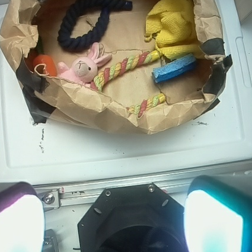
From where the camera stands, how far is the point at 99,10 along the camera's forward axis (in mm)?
291

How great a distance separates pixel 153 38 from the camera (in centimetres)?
29.5

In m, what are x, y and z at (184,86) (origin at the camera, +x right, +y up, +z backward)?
(0.086, 0.057, -0.293)

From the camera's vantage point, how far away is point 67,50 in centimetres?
28.3

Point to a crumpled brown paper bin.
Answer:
(106,106)

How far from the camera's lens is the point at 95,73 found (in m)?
0.268

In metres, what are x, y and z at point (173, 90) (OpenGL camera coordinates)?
(0.069, 0.052, -0.291)

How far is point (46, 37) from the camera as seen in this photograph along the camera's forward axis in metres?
0.283

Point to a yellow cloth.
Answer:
(172, 24)

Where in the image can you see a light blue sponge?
(174, 70)

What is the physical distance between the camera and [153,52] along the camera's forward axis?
28.7 centimetres

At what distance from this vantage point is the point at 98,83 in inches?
10.72

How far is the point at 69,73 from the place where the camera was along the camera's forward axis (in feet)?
0.849

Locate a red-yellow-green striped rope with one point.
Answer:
(123, 66)

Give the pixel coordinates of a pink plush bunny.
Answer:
(83, 69)

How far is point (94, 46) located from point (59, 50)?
5.6 cm

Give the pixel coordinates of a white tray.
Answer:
(106,158)
